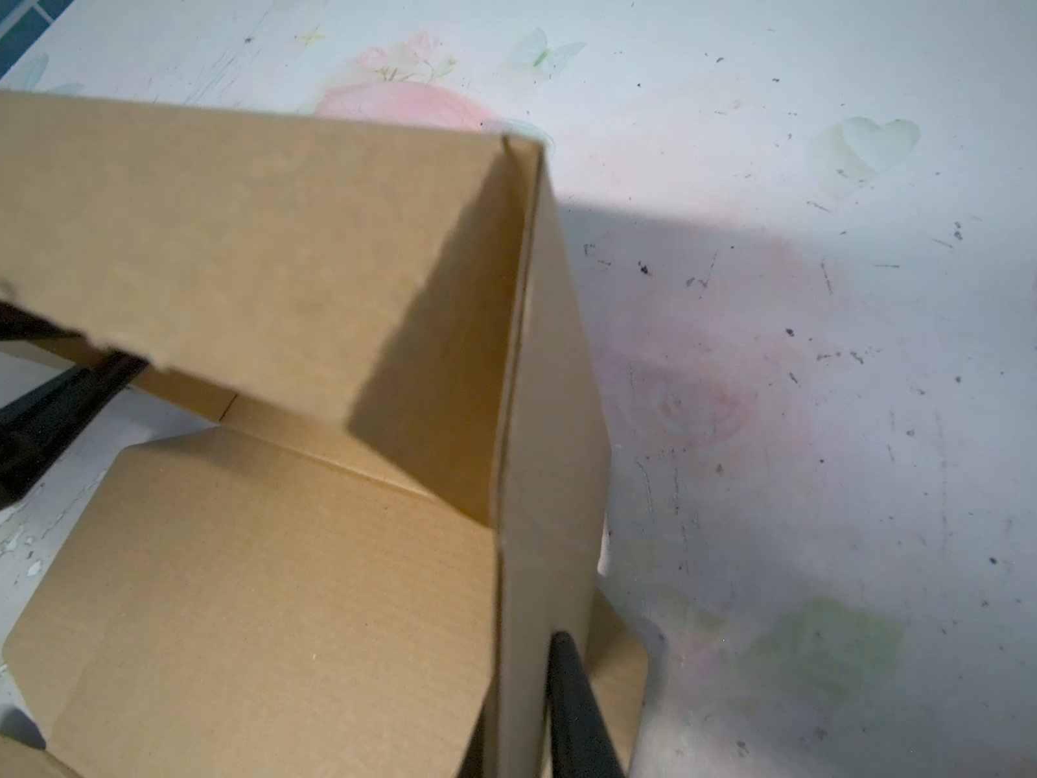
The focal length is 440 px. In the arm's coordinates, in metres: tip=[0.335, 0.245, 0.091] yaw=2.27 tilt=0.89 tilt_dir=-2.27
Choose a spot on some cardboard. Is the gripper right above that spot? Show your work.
Cardboard: at (278, 614)
Going straight down, the gripper lands at: (572, 636)
Offset right in the image ≈ -0.125 m
Offset up in the image ≈ 0.008 m
Image right, in the arm's axes = (cos(yaw), sin(yaw)) = (cos(2.27), sin(2.27)) = (-0.644, 0.765)
Image up, in the arm's axes = (-sin(yaw), cos(yaw)) = (-0.765, -0.644)
Move = offset right · image right + offset up · image up = -0.125 · (-0.644, 0.765) + 0.008 · (-0.765, -0.644) = (0.074, -0.101) m
Target = tip + move = (0.335, 0.245) + (0.074, -0.101) = (0.409, 0.144) m
Length of the move = √(0.074² + (-0.101)²) = 0.125 m
Lined up (within 0.02 m)? 0.125 ≥ 0.02, so no
